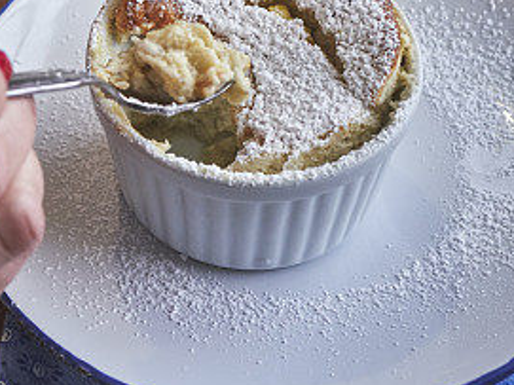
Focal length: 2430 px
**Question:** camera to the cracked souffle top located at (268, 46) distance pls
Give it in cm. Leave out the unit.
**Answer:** 68.6

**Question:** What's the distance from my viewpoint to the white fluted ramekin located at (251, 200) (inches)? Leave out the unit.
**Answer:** 25.8

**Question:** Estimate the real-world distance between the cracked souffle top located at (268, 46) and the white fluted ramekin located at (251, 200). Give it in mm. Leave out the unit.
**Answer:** 50

